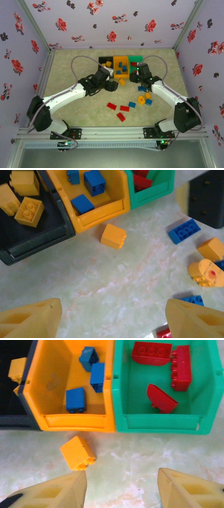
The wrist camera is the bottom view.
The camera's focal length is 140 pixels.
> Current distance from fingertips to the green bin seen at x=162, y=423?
about 112 mm
